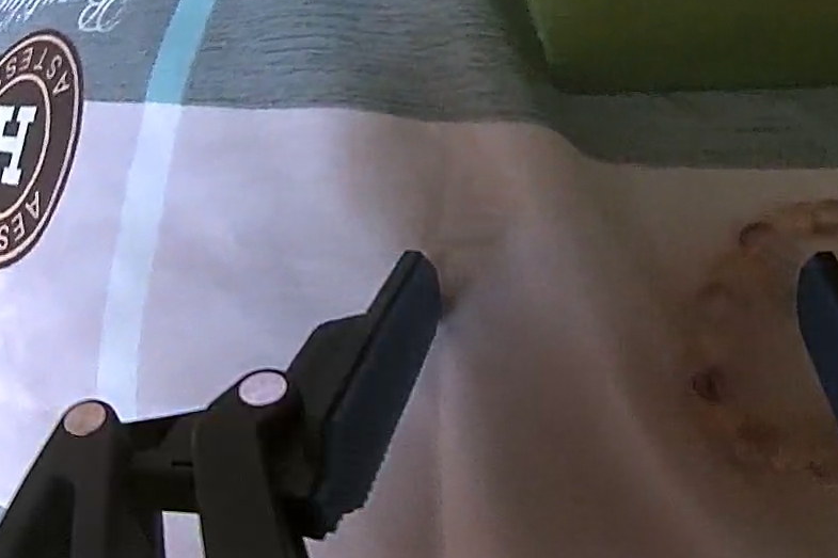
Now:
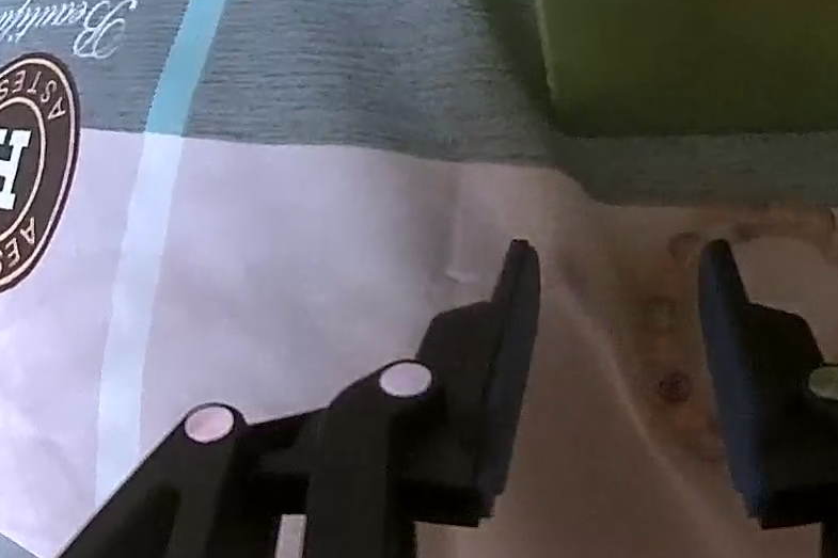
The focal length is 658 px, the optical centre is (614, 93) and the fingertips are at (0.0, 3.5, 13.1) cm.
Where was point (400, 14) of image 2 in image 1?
out of view
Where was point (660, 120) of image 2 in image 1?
[659, 74]
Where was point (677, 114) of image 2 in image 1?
[679, 69]
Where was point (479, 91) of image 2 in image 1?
[469, 46]
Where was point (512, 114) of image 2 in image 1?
[504, 69]
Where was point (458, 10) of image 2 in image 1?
out of view
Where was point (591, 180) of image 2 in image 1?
[587, 140]
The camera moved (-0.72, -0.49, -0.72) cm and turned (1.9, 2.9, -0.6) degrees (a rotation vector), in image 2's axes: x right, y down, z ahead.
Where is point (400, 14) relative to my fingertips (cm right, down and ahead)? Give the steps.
Same point in image 1: out of view, so can't triangulate
Depth by eye ≈ 15.9 cm
Right of the camera ≈ -5.4 cm
Down from the camera ≈ -2.0 cm
From the fingertips = (right, down, depth) - fingertips = (-5.4, -2.0, 15.9) - (0.0, 3.5, 13.1) = (-5.4, -5.5, 2.8) cm
Between the fingers? no
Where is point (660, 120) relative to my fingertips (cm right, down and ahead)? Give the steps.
Same point in image 1: (659, 74)
Lens distortion: small
With the camera's turn undone = (659, 74) rotated by (-1.9, -2.9, 0.6) degrees = (626, 96)
Shift in x = 626 - 660 = -34 px
Pixels from centre = 626 - 614 = 12 px
Depth = (focal length × move right - pixels from centre × move ahead) / shift = (658 × (-0.72) - 12 × (-0.72)) / (-34) = (-473.76 - (-8.64)) / (-34) = -465.12 / (-34) = 13.7 cm
Right of the camera = (x - centre x) × depth / focal length = (660 - 614) × 13.7 / 658 = 1.0 cm
Down from the camera = (y - centre y) × depth / focal length = (120 - 93) × 13.7 / 658 = 0.6 cm
From the fingertips = (right, down, depth) - fingertips = (1.0, 0.6, 13.7) - (0.0, 3.5, 13.1) = (1.0, -2.9, 0.6) cm
Between the fingers? no
